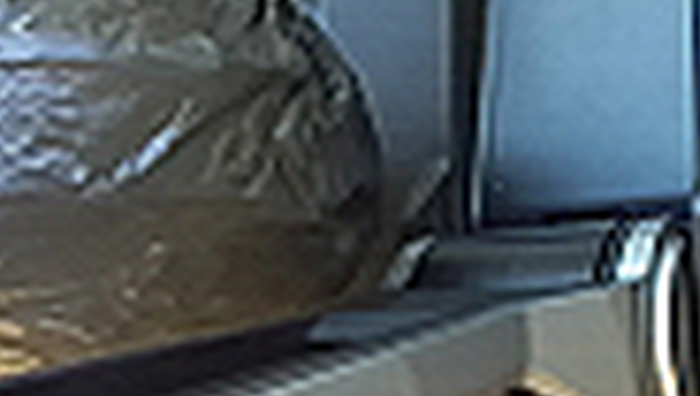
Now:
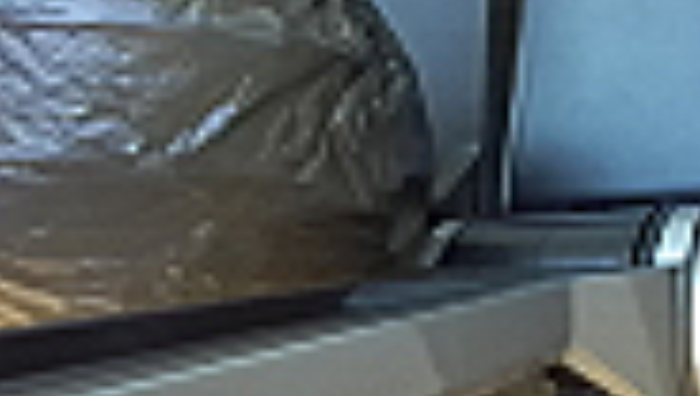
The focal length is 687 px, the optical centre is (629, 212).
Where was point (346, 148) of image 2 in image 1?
[292, 164]
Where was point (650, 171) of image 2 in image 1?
[616, 175]
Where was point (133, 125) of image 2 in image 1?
[78, 154]
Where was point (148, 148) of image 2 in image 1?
[94, 176]
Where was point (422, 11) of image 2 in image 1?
[387, 18]
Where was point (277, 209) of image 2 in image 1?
[233, 229]
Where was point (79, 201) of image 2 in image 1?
[31, 230]
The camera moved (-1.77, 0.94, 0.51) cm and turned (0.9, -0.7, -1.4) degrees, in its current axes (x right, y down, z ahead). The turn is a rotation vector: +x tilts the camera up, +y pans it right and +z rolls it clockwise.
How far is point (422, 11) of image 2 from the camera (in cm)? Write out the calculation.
Match in image 1: (387, 18)
Lens distortion: small
With the camera's turn undone = (387, 18) rotated by (-0.9, 0.7, 1.4) degrees = (402, 25)
Parallax in x = 402 - 422 = -20 px
Pixels from centre = 402 - 629 = -227 px
Depth = (focal length * move right - pixels from centre * move ahead) / parallax = (687 * (-1.77) - (-227) * 0.51) / (-20) = (-1215.99 - (-115.77)) / (-20) = -1100.22 / (-20) = 55.0 cm
